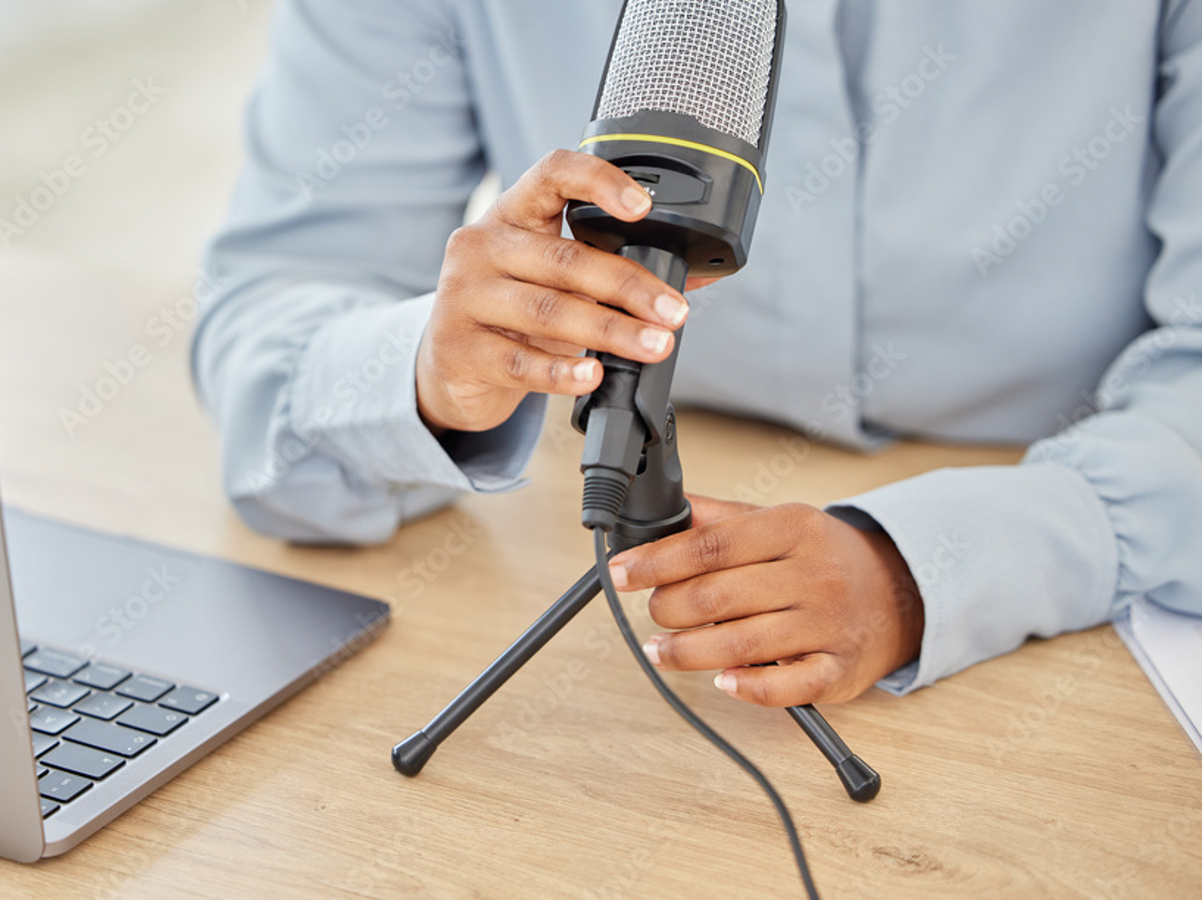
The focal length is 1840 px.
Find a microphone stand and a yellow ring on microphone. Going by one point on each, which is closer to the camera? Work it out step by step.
Microphone stand: at (628, 531), depth ≈ 64.1 cm
Yellow ring on microphone: at (678, 144), depth ≈ 55.4 cm
Depths: 55.4 < 64.1
Closer to the camera: yellow ring on microphone
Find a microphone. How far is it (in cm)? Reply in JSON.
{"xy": [686, 175], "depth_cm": 55.3}
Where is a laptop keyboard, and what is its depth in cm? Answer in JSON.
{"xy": [96, 719], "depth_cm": 64.7}
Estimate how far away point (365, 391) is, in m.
0.740
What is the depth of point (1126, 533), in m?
0.700
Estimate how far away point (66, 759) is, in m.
0.624
